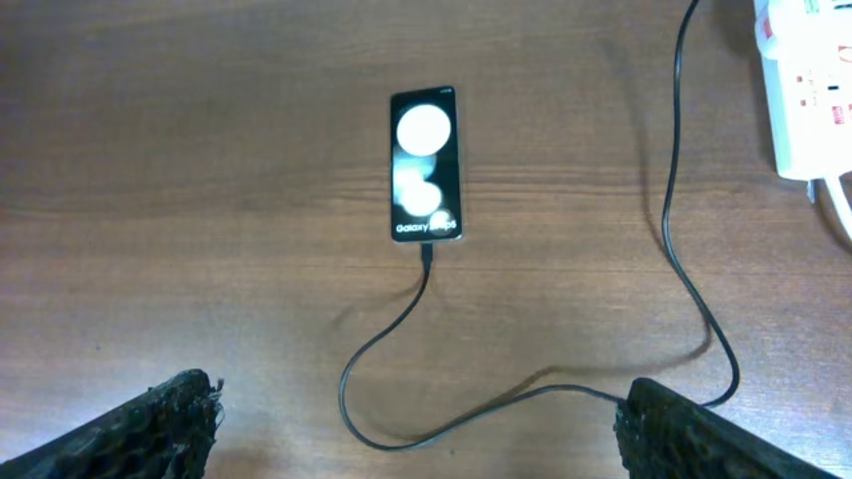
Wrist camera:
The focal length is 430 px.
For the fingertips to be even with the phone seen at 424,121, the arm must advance 39 centimetres.
